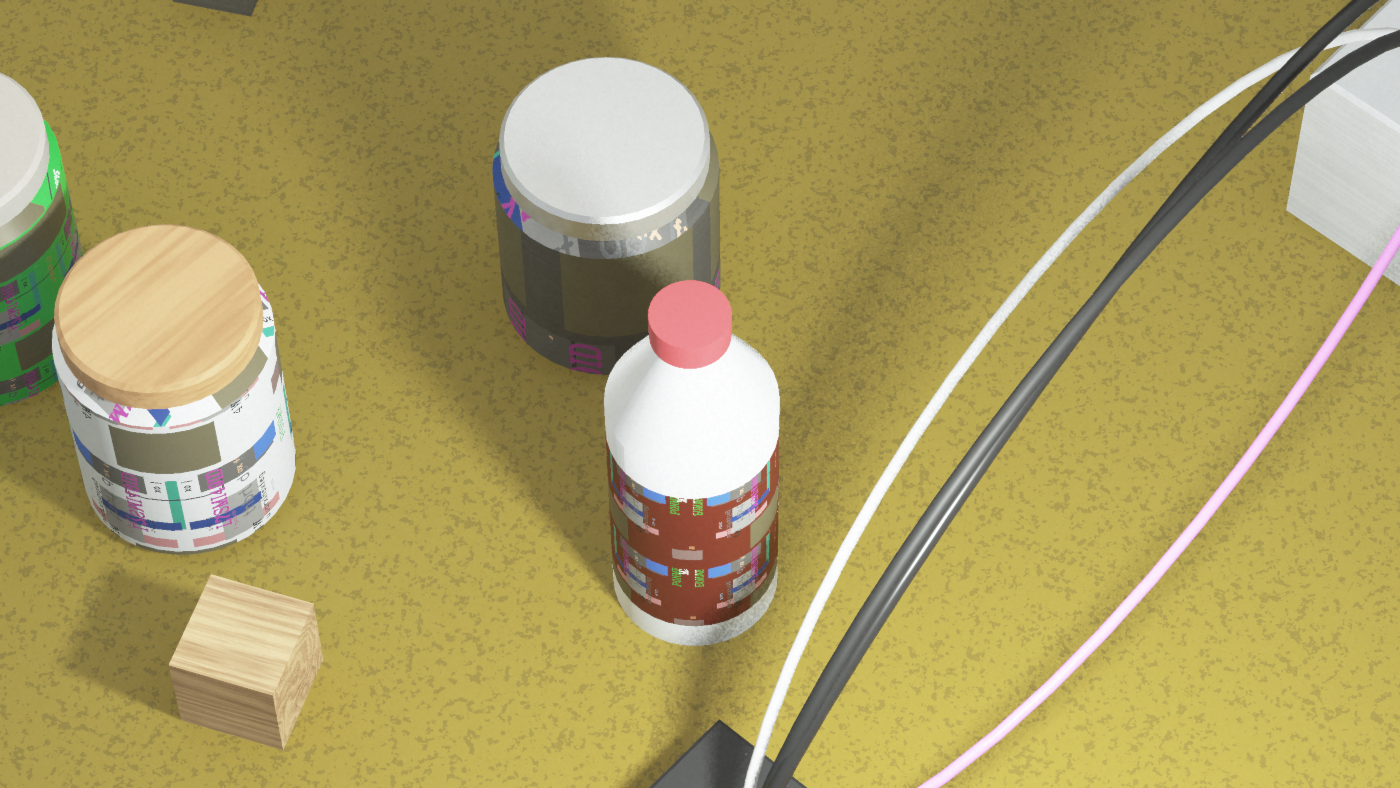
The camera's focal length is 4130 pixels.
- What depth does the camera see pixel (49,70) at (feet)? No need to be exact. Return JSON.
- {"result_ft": 6}
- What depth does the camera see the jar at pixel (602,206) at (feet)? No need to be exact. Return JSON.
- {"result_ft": 5}
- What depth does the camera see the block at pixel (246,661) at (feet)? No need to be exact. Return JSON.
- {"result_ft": 5}
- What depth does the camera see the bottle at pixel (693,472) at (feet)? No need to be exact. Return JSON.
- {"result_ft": 5}
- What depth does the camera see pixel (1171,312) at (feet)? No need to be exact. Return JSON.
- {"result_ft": 6}
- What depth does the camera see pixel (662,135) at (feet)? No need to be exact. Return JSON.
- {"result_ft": 5}
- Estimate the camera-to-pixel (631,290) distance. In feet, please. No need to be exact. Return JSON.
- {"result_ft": 5}
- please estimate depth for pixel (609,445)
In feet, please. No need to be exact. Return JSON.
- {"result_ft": 5}
